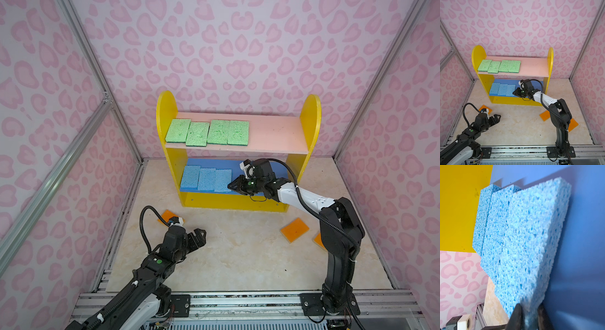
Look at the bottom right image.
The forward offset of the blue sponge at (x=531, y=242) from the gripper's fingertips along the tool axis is 1.6cm.
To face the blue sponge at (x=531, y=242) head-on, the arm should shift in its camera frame up.
